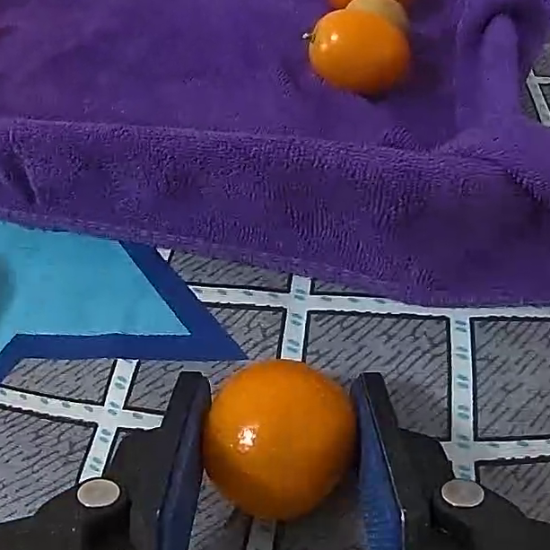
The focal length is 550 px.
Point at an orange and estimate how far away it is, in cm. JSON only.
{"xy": [281, 429], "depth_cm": 9.8}
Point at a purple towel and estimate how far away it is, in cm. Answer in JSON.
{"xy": [146, 97], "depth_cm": 20.9}
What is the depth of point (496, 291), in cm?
13.5
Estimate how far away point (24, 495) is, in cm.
11.3
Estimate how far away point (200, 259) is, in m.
0.158
